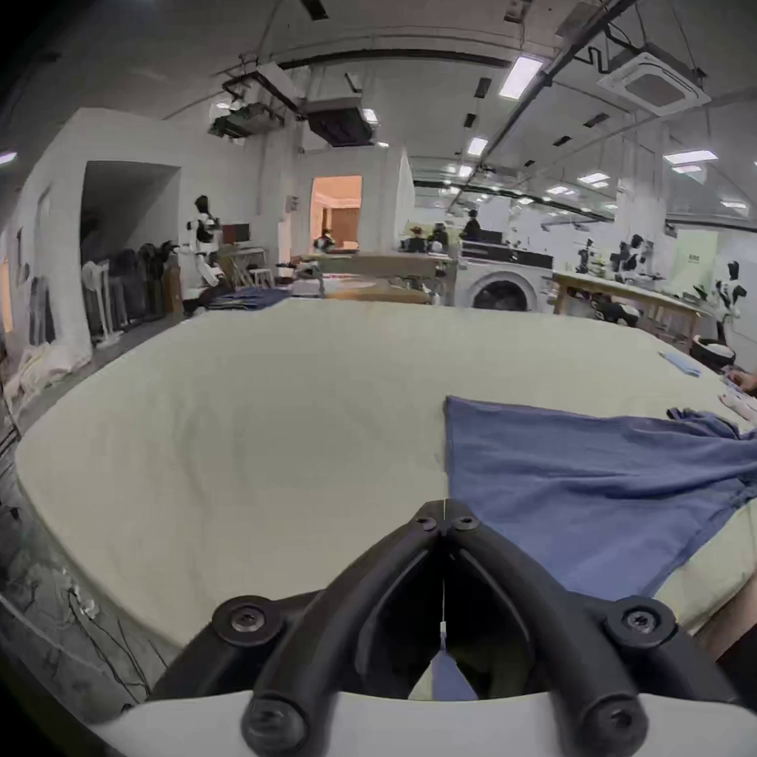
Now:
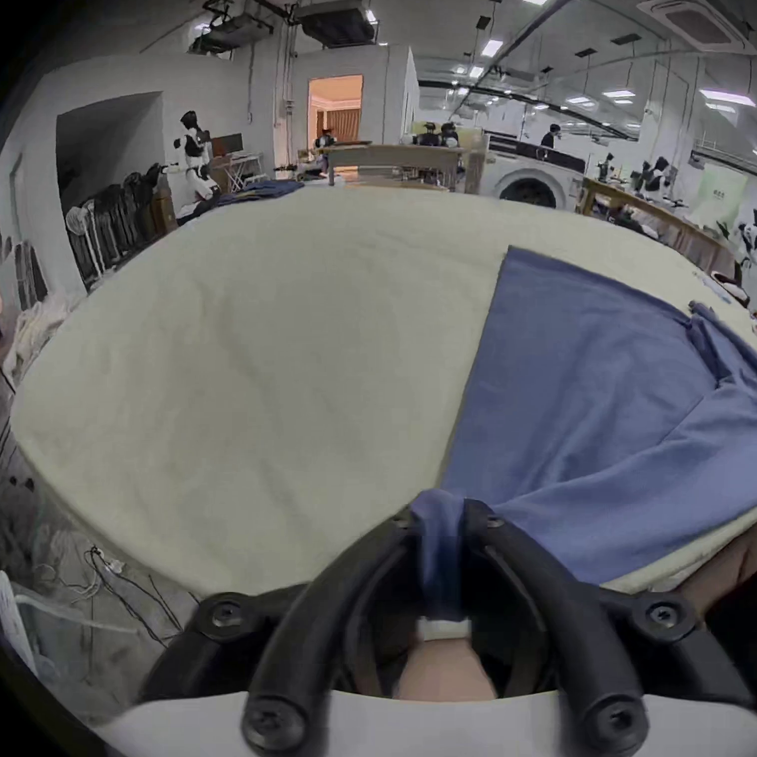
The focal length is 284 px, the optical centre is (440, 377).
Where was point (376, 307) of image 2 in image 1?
[293, 441]
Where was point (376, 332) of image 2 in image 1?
[286, 464]
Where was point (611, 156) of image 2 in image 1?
[590, 242]
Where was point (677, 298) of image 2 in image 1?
[621, 395]
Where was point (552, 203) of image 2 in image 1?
[523, 304]
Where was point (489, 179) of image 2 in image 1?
[462, 285]
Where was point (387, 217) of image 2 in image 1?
[341, 343]
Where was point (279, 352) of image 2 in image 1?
[218, 471]
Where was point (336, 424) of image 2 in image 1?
[239, 531]
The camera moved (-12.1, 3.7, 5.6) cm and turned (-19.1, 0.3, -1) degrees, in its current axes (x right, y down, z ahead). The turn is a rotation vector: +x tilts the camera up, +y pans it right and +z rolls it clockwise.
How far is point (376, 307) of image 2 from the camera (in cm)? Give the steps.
Same point in image 1: (293, 441)
Lens distortion: too large to triangulate
Estimated depth ≈ 26.7 cm
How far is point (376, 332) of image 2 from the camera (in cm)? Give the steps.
Same point in image 1: (286, 464)
Lens distortion: too large to triangulate
Estimated depth ≈ 24.1 cm
